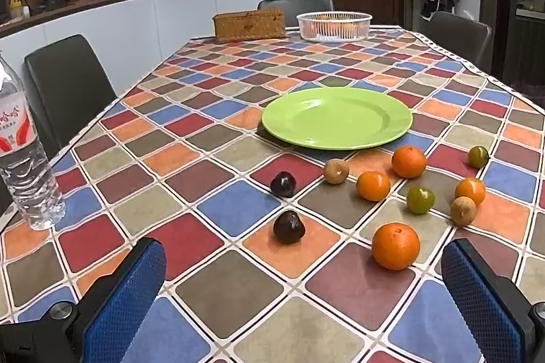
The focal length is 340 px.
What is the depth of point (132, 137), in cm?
50.1
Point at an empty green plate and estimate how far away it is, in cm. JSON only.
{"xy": [338, 117], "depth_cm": 50.9}
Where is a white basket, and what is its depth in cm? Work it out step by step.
Pixel: (333, 26)
Edges: (298, 28), (369, 25)
Size in the image = sqrt((369 - 298)**2 + (28 - 25)**2) = 71 px
True size ~ 23.4 cm
Distance = focal length * true size / size in the image = 340 * 23.4 / 71 = 112.1 cm
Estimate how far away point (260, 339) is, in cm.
20.4
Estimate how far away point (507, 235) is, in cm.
26.9
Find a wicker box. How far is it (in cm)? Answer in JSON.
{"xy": [249, 24], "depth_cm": 110.8}
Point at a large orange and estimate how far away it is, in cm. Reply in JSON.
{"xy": [396, 245], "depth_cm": 24.4}
